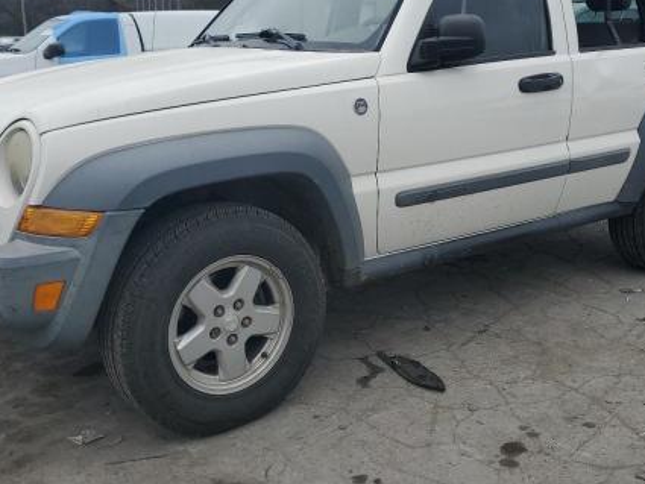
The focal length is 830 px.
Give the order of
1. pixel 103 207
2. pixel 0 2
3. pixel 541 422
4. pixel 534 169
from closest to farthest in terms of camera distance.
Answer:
pixel 103 207
pixel 541 422
pixel 534 169
pixel 0 2

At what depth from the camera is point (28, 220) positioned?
274 centimetres

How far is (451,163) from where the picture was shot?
11.9ft

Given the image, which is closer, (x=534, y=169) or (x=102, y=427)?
(x=102, y=427)

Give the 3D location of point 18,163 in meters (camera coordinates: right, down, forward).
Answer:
(-1.05, -0.27, 2.87)

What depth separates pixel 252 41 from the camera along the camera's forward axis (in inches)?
152

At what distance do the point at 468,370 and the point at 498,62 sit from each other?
1381mm

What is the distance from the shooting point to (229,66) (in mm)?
3247

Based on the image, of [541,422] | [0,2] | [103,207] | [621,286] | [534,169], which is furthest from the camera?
[0,2]

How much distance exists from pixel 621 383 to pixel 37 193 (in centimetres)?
245

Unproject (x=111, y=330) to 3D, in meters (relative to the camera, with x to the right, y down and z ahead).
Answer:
(-0.72, 0.30, 2.87)

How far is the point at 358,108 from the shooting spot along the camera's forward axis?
3271mm

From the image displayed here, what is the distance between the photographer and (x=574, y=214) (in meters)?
4.31

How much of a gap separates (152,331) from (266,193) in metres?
0.75

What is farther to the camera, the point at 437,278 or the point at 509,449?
the point at 437,278

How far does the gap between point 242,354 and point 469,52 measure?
151 cm

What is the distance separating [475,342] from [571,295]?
928 mm

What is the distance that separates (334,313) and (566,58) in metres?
1.75

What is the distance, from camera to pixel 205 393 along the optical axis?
306 cm

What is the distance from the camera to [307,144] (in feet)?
10.2

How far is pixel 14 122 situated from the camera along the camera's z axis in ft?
9.51

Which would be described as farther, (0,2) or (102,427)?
(0,2)

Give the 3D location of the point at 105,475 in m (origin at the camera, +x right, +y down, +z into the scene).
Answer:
(-0.75, 0.80, 2.92)
